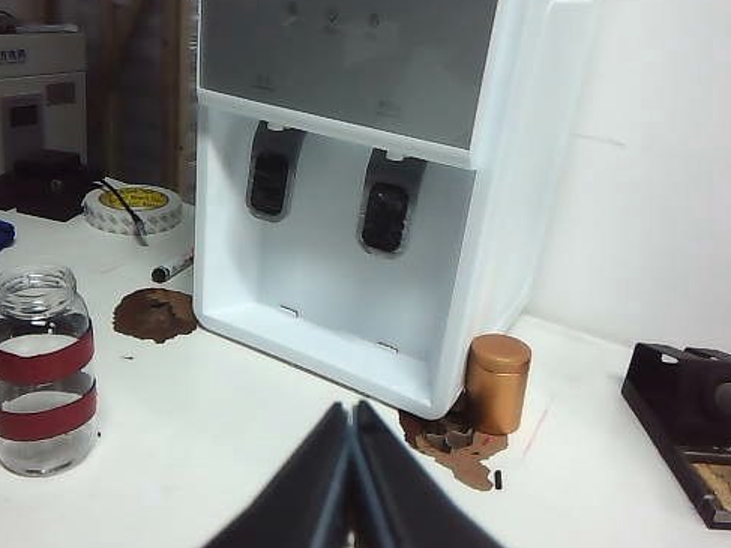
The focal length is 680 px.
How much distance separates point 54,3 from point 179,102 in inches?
23.33

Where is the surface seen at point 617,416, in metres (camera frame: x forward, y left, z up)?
(0.593, -0.212, -0.119)

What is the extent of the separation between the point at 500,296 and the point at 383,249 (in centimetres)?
13.5

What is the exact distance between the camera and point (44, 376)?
1.327ft

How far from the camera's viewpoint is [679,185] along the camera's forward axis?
636mm

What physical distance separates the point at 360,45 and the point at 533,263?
32.8 cm

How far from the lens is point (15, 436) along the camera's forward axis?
1.366 feet

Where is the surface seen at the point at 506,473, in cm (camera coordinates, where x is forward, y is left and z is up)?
(50.8, -10.2, -14.4)

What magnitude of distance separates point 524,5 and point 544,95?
0.11m

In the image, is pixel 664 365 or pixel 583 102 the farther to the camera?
pixel 583 102

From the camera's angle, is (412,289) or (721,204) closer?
(412,289)

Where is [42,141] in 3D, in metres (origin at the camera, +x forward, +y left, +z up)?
(2.121, 1.026, 0.420)

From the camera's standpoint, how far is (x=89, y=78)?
95.68 inches

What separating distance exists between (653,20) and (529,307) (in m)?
0.30

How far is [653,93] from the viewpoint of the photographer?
0.62 meters

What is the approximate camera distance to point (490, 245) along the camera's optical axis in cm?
49.1

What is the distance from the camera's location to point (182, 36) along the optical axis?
7.322 feet

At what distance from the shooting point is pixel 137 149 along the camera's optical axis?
251.2cm

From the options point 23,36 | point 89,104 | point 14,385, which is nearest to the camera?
point 14,385

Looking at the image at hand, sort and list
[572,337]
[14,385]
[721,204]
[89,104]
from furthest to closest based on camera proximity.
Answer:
[89,104], [572,337], [721,204], [14,385]

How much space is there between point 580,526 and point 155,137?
2288 millimetres

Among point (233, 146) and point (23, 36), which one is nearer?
point (233, 146)

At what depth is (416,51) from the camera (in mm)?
430
